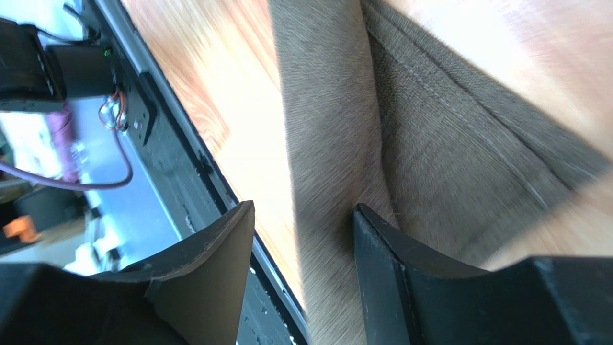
Sideways, where's the napkin seen at 432,143 compared to the fingertips?
right 6.2 cm
Along the approach direction, how far is the napkin seen at 432,143 past the fingertips?
2.1 cm
